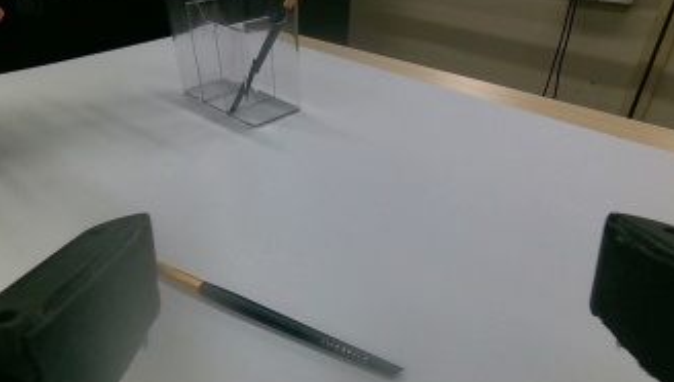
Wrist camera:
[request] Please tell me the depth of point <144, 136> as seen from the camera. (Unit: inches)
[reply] Maybe 15.1 inches.
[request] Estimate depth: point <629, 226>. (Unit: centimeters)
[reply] Depth: 8.3 centimeters.
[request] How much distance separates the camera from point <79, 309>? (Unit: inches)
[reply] Roughly 2.3 inches from the viewpoint.
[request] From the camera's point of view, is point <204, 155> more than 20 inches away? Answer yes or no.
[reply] no
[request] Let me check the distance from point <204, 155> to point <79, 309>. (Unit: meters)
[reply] The distance is about 0.309 meters.
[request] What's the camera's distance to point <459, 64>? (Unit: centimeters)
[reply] Depth: 161.0 centimeters.
